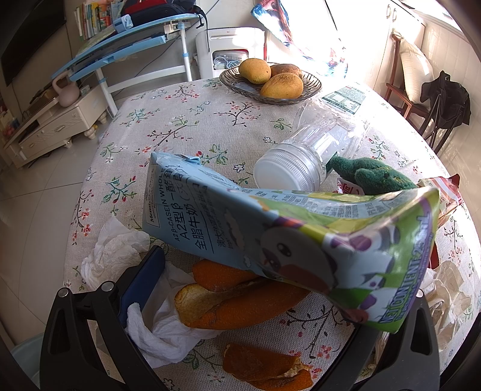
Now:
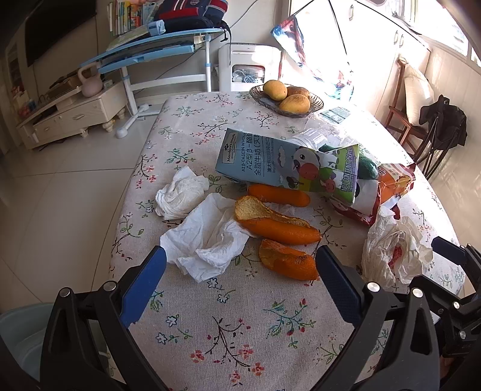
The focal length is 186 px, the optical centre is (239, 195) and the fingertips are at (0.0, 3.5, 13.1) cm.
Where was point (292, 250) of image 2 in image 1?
[271, 371]
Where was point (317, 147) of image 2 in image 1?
[322, 162]
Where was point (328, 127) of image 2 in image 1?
[332, 115]
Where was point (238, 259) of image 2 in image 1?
[195, 361]
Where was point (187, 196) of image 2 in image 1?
[116, 270]
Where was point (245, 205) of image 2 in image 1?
[188, 300]
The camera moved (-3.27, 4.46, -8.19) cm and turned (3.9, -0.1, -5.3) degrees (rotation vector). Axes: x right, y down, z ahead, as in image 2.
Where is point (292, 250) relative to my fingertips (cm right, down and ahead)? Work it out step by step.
In image 1: (271, 371)
Lens distortion: too large to triangulate
Depth by eye ≈ 13.6 cm
Right of the camera ≈ 4.1 cm
Down from the camera ≈ 4.3 cm
From the fingertips = (right, down, depth) - fingertips = (4.1, 4.3, 13.6) - (0.0, 3.5, 13.1) = (4.1, 0.8, 0.5) cm
If I closed now, would that point be between the fingertips? maybe
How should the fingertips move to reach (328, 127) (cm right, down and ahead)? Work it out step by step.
In image 1: (332, 115)
Lens distortion: too large to triangulate
Depth by eye ≈ 19.6 cm
Right of the camera ≈ 10.8 cm
Down from the camera ≈ -8.3 cm
From the fingertips = (right, down, depth) - fingertips = (10.8, -8.3, 19.6) - (0.0, 3.5, 13.1) = (10.8, -11.8, 6.5) cm
If I closed now, would that point be between the fingertips? no
